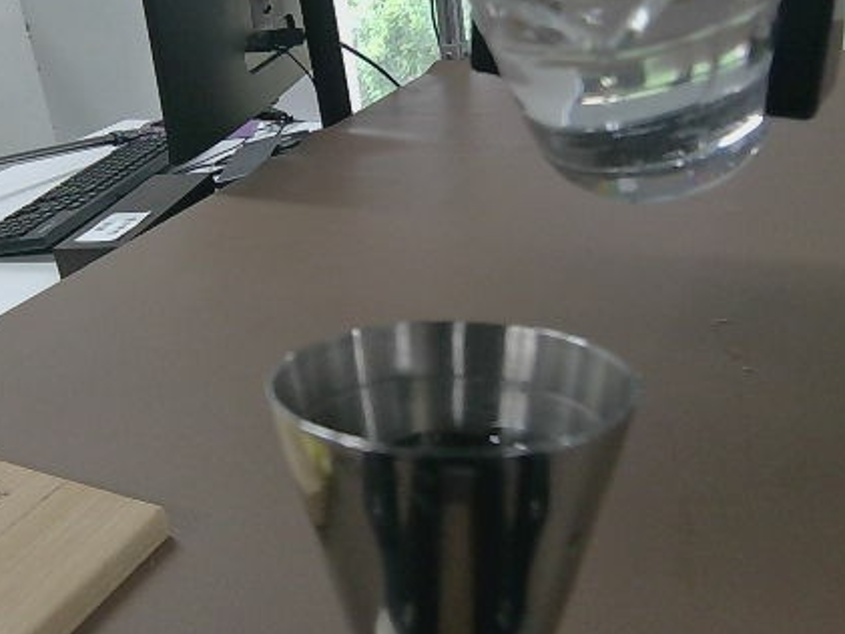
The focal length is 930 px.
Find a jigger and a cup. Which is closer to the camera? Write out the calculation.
Jigger: at (450, 570), depth ~ 9.9 cm
Cup: at (629, 49), depth ~ 12.7 cm
Comparison: 9.9 < 12.7
Closer to the camera: jigger
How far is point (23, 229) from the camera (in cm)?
114.6
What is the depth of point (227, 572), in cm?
41.3
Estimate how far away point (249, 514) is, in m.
0.449
